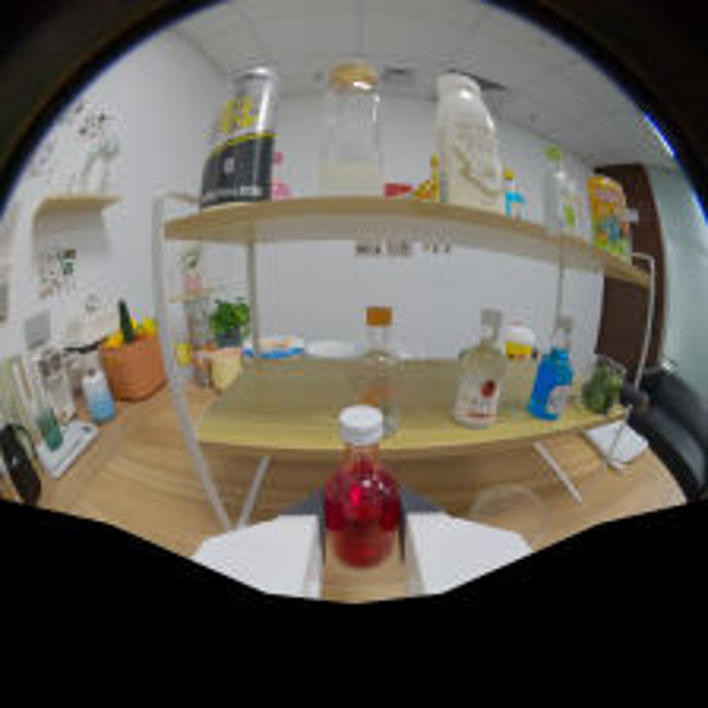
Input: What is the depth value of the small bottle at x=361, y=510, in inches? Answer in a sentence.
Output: By my estimate, the small bottle at x=361, y=510 is 3.8in from the camera.
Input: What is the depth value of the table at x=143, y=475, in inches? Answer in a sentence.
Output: By my estimate, the table at x=143, y=475 is 12.3in from the camera.
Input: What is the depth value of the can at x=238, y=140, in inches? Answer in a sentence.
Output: By my estimate, the can at x=238, y=140 is 5.2in from the camera.
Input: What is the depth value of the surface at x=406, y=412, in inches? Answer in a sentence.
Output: By my estimate, the surface at x=406, y=412 is 9.6in from the camera.
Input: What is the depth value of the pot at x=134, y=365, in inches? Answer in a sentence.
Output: By my estimate, the pot at x=134, y=365 is 19.5in from the camera.
